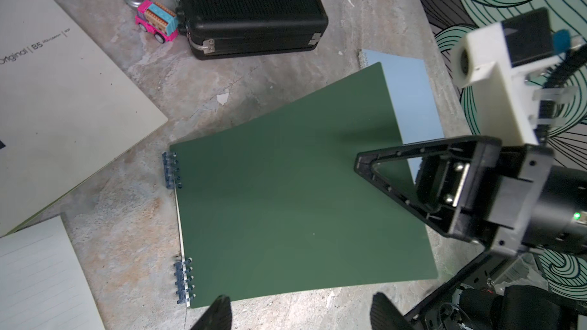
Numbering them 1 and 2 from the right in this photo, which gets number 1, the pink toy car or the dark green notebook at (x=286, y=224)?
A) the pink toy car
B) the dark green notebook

B

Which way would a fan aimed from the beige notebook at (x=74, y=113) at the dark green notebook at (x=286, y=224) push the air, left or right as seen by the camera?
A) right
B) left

A

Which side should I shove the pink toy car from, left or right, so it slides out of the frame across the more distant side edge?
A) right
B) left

B

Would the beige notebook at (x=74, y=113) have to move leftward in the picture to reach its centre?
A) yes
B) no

B

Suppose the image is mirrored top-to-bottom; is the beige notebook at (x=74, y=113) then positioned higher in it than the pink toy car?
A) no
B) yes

B

